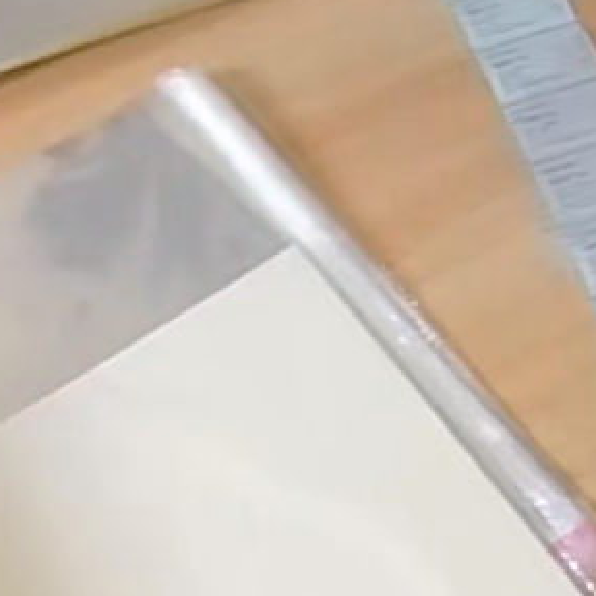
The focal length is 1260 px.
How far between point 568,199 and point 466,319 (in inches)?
3.05

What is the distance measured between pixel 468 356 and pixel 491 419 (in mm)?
34

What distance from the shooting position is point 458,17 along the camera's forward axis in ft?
2.14

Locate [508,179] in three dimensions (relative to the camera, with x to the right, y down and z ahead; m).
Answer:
(0.099, -0.056, 0.588)

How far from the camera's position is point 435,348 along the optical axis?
0.55 metres

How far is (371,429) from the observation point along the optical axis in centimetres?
53.3

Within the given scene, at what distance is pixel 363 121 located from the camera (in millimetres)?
625

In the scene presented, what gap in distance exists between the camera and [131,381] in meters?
0.56

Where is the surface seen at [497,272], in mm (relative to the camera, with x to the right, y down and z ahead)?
(90, -12, 565)

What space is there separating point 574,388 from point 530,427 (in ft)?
0.08

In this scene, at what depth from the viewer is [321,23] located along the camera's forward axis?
0.67 m

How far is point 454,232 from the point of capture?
0.58 metres

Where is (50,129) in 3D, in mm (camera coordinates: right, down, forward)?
(-124, -86, 660)

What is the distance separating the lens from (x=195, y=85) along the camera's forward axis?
64.3 cm

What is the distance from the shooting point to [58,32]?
706mm

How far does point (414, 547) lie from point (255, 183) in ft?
0.65

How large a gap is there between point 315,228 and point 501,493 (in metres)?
0.16
